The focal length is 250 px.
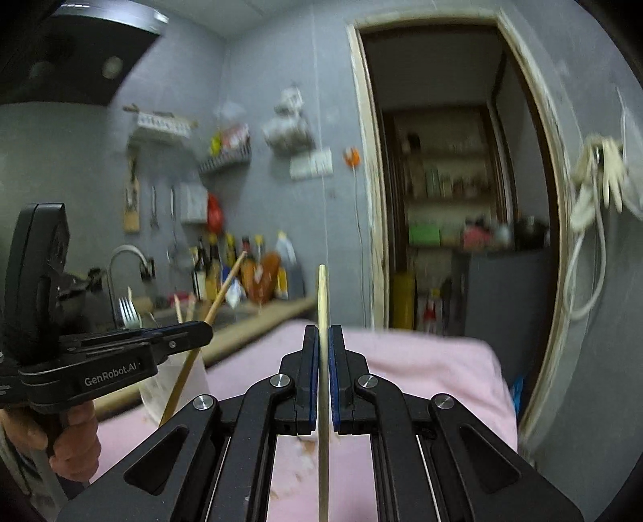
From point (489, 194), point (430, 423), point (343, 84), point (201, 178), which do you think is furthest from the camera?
point (489, 194)

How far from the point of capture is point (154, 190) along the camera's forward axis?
81.5 cm

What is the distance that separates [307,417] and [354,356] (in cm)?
3.5

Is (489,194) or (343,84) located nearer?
(343,84)

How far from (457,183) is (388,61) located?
4.054ft

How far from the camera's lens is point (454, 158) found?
172.6 cm

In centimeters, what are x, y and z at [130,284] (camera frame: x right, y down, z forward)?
(-71.5, 6.2, 73.7)

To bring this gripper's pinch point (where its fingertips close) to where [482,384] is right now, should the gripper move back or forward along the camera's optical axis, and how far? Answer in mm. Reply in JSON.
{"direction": "forward", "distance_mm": 134}

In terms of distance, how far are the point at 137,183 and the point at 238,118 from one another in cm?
58.1

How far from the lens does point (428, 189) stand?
1856mm

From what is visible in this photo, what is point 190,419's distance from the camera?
57 millimetres

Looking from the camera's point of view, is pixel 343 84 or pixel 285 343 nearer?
pixel 285 343

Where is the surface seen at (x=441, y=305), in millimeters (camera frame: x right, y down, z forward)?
(904, 278, 1656)

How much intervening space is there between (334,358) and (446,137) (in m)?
2.267

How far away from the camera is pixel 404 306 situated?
1746 millimetres

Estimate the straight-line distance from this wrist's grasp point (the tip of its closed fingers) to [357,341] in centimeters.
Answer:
37.5

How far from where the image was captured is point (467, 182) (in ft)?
5.596

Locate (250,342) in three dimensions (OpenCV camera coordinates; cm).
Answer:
(-17.5, 19.1, 60.2)

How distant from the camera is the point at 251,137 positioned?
0.981 m

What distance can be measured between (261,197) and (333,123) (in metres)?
0.424

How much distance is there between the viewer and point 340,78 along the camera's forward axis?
2.511 feet

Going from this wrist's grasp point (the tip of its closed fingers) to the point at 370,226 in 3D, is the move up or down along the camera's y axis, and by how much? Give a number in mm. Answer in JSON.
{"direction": "up", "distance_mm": 179}

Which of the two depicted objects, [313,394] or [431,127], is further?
[431,127]

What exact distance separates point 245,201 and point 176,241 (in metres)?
0.352

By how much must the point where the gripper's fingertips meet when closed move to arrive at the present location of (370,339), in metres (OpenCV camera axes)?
(0.103, 0.109, 0.352)

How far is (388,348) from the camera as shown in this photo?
0.434 meters

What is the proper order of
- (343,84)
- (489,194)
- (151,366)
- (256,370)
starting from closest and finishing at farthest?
1. (151,366)
2. (256,370)
3. (343,84)
4. (489,194)
